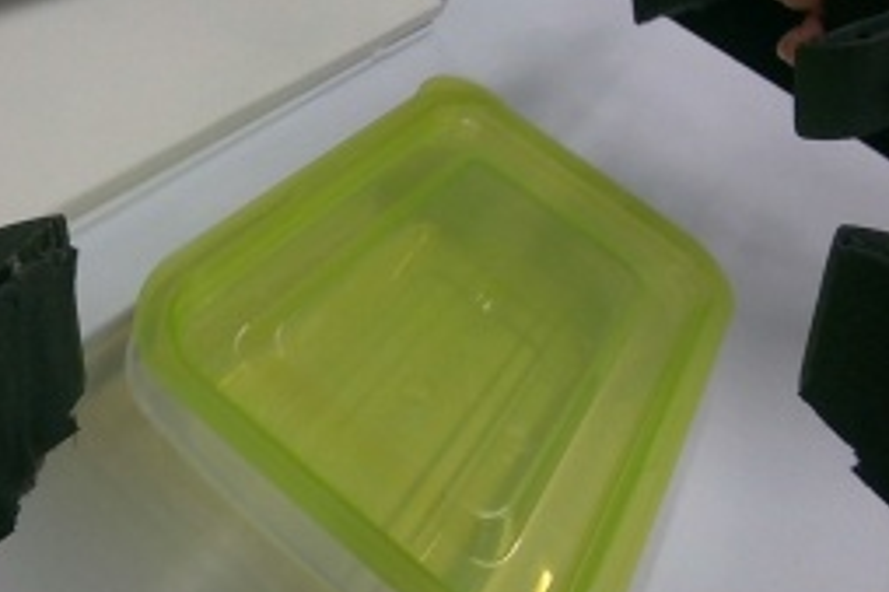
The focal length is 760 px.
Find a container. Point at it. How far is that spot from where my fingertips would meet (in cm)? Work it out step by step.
Where the fingertips would meet: at (439, 268), depth ≈ 11.2 cm
Container: at (435, 369), depth ≈ 22.6 cm
Ahead = object depth − fingertip depth = 22.6 − 11.2 = 11.4 cm
Right of the fingertips ≈ 1.0 cm
Down from the fingertips ≈ 3.7 cm
Total distance = √(ahead² + right² + down²) = √(11.4² + 1.0² + 3.7²) = 12.0 cm
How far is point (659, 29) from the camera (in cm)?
45.7
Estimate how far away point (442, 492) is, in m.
0.198
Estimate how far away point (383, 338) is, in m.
0.227
